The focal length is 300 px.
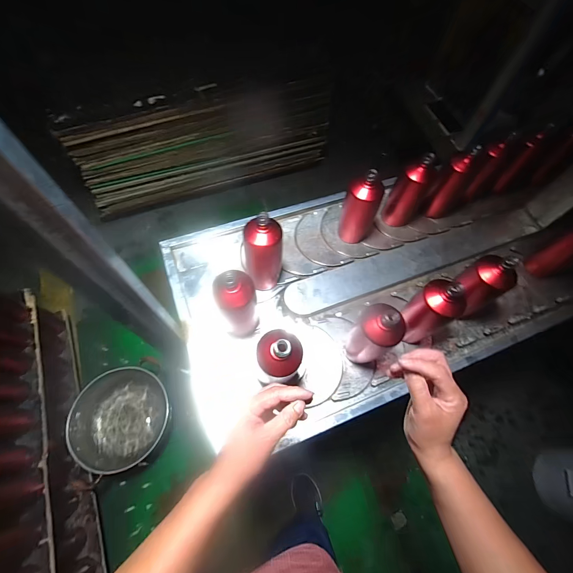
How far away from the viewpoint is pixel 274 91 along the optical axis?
1.361 meters

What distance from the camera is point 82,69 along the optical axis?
103.5 cm

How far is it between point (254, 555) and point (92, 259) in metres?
0.829

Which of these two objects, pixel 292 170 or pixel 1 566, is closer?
pixel 1 566

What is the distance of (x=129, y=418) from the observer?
110.4cm

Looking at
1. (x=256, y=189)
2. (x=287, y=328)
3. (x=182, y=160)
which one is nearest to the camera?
(x=287, y=328)

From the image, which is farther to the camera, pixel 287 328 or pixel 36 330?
pixel 36 330

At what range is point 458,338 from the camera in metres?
0.684

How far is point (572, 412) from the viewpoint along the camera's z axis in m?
1.152

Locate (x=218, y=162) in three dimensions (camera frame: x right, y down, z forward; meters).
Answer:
(-0.336, -0.610, 1.478)

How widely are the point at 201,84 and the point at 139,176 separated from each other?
49.0 cm

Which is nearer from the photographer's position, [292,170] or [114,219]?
[114,219]

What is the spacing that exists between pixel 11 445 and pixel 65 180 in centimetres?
95.4

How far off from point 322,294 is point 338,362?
0.161 m

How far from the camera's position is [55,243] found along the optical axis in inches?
11.92

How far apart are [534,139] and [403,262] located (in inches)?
17.57

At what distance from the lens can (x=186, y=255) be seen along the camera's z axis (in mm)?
761

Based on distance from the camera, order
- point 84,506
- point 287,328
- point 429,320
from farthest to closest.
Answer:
point 84,506
point 287,328
point 429,320

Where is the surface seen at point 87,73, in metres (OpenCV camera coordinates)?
(-0.692, -0.743, 1.049)

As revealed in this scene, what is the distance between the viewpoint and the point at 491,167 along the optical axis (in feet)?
2.642

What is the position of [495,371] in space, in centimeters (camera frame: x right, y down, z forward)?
(95.4, 39.0, 137.1)

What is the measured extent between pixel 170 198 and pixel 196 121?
0.395 metres

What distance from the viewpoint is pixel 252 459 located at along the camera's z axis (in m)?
0.323
